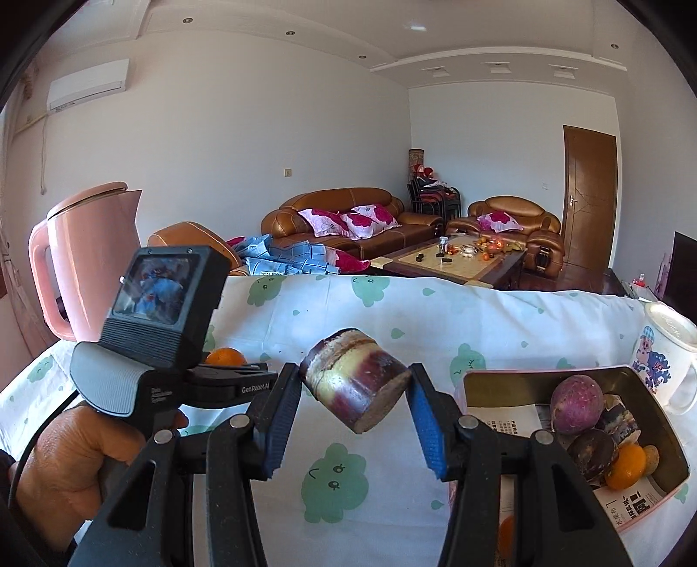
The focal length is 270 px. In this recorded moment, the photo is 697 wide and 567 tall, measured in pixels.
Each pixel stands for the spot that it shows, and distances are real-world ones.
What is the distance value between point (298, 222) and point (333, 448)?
2.404m

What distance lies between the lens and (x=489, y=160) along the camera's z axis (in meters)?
3.290

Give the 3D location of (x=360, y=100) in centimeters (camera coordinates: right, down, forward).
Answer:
(12.2, -277.5, 297.4)

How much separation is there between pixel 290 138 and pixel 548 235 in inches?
125.12

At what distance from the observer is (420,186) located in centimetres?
376.1

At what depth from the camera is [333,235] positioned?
223.3 centimetres

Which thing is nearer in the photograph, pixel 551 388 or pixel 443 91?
pixel 551 388

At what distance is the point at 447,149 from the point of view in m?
3.651

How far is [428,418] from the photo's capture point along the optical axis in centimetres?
8.1

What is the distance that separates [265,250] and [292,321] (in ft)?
3.480

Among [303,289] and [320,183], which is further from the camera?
[320,183]

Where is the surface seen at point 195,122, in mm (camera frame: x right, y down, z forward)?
(-1397, -1590, 1689)

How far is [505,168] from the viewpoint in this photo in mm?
3179

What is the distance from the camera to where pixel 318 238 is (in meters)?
2.164

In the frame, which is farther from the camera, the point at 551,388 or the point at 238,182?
the point at 238,182

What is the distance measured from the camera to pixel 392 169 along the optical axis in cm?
379.6

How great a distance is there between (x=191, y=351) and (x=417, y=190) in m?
4.187
